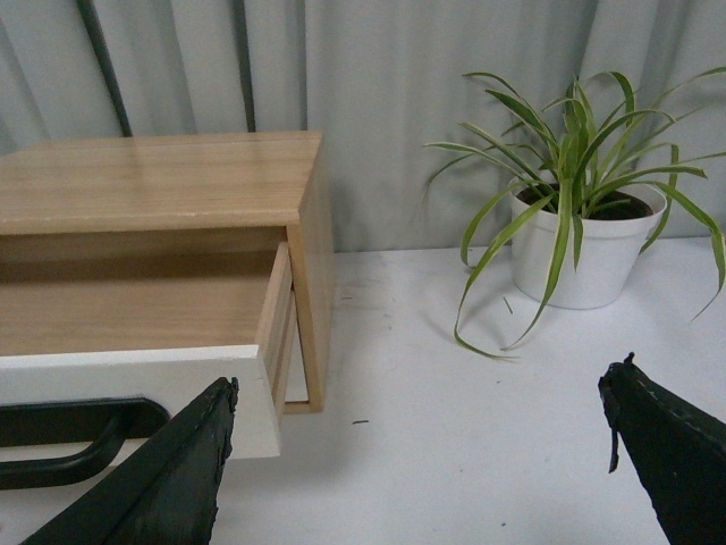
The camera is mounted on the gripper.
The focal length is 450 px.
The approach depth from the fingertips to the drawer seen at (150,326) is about 22.3 centimetres.
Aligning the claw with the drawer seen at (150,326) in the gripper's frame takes 18.3 centimetres to the left and 14.9 centimetres down.
